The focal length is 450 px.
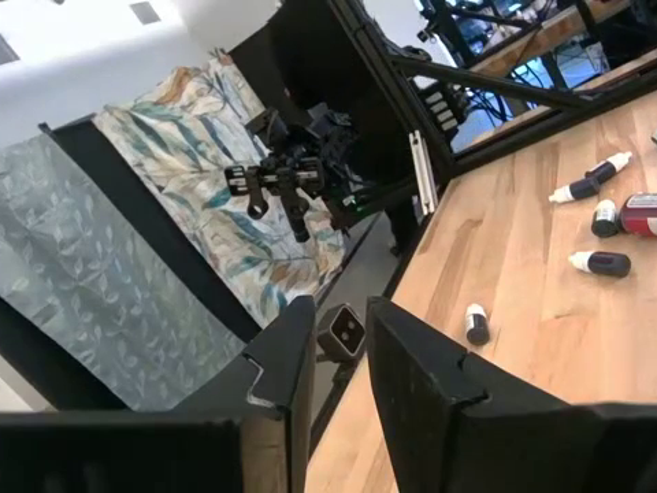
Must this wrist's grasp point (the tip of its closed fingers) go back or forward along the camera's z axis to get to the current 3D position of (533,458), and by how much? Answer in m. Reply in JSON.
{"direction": "back", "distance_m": 0.063}

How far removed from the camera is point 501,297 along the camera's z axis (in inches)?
16.99

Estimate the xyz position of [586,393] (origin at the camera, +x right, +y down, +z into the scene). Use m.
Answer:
(0.166, 0.095, 0.292)

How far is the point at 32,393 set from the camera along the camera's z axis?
1.482 meters

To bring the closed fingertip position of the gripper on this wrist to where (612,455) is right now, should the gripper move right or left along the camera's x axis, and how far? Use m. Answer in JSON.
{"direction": "right", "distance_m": 0.018}

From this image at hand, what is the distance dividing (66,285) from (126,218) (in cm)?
34.3

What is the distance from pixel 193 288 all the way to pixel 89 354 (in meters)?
0.462

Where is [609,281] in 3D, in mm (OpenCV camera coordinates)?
(225, 28, 364)

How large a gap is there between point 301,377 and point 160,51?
132.00 inches

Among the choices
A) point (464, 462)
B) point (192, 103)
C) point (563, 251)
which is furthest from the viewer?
point (192, 103)

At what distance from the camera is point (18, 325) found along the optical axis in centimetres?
142.8

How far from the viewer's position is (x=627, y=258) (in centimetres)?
35.6

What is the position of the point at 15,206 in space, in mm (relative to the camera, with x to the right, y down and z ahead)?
(-1078, -139, 1471)

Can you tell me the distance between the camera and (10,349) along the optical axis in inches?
55.05

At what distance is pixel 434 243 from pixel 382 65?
31.4 centimetres

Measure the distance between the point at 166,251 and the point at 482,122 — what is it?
1.362m

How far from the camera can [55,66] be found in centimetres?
242.4

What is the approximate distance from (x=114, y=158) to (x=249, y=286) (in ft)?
2.504

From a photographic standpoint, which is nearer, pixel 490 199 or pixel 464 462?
pixel 464 462

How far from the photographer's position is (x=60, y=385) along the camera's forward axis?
1.454m

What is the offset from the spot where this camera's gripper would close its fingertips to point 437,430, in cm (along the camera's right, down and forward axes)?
(1.2, 1.0, -4.0)

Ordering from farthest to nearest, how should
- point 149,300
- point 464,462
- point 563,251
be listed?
point 149,300
point 563,251
point 464,462

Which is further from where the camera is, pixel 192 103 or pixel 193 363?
pixel 192 103

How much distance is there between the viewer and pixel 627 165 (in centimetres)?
49.1

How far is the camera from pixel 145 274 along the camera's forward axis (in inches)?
66.62

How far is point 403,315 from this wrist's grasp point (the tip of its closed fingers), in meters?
0.018

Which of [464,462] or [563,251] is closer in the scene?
[464,462]
